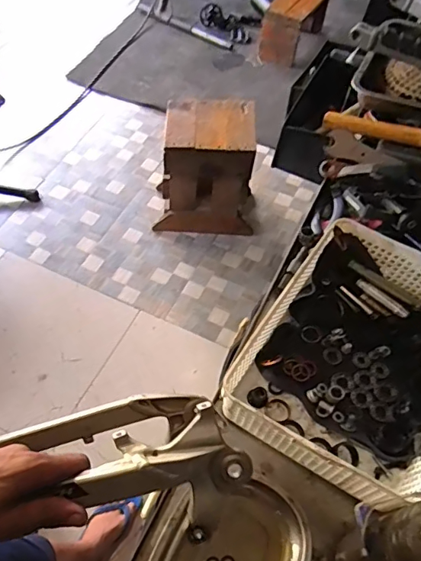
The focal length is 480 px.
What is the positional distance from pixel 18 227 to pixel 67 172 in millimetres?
350

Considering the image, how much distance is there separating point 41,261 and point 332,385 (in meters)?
1.43

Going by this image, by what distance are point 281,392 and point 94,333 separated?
44.41 inches

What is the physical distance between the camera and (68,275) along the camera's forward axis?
1757 mm

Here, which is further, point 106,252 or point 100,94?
point 100,94

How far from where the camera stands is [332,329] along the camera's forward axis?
0.69 metres

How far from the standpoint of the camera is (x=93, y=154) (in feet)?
7.07

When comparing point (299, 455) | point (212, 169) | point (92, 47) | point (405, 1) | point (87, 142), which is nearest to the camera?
point (299, 455)

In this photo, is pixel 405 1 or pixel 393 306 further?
pixel 405 1

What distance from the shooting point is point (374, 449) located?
1.951 feet

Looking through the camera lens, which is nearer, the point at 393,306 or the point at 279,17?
the point at 393,306

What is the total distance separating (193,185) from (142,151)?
513mm

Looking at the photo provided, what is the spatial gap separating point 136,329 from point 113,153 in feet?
3.03

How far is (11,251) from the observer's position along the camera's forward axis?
71.29 inches

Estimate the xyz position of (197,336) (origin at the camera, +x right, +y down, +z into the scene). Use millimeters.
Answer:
(-47, 195, 1635)

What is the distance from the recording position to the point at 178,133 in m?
1.65

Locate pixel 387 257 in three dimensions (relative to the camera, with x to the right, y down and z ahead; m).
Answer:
(0.245, -0.027, 0.713)

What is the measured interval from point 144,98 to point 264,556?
2.25 m

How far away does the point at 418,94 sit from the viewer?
90.6 centimetres

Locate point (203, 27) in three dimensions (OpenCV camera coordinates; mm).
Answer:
(-56, -1292, 2698)

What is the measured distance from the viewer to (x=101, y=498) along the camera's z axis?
356 millimetres

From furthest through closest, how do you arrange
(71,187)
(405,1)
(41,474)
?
(71,187), (405,1), (41,474)

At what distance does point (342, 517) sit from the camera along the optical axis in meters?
0.56
